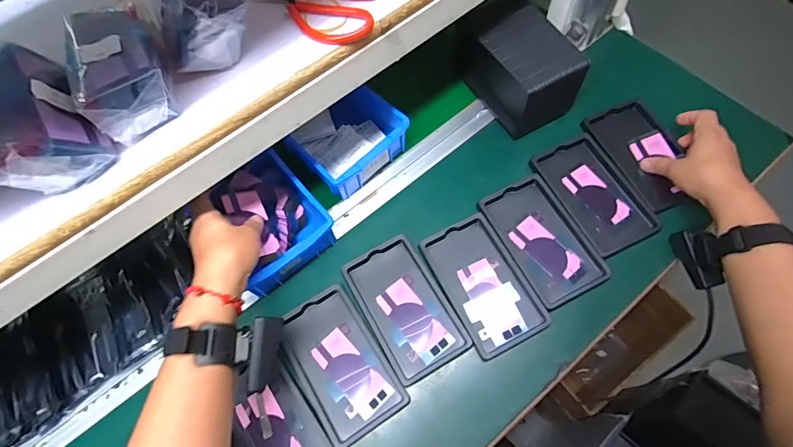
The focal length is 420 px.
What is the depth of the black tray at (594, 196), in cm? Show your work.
Edges: (557, 146), (633, 244)
Real size ≈ 16.5 cm
Size in pixels = √((633 - 557)² + (244 - 146)²) = 124 px
Distance from the camera = focal length · real size / size in pixels = 420 · 16.5 / 124 = 55.9 cm
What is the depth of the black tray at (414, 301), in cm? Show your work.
Edges: (370, 250), (438, 368)
Real size ≈ 16.4 cm
Size in pixels = √((438 - 370)² + (368 - 250)²) = 136 px
Distance from the camera = focal length · real size / size in pixels = 420 · 16.4 / 136 = 50.6 cm
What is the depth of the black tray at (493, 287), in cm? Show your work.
Edges: (451, 225), (518, 343)
Real size ≈ 16.6 cm
Size in pixels = √((518 - 451)² + (343 - 225)²) = 136 px
Distance from the camera = focal length · real size / size in pixels = 420 · 16.6 / 136 = 51.3 cm
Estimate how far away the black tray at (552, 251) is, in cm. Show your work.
Edges: (508, 186), (581, 293)
Real size ≈ 16.3 cm
Size in pixels = √((581 - 508)² + (293 - 186)²) = 130 px
Distance from the camera = focal length · real size / size in pixels = 420 · 16.3 / 130 = 52.7 cm
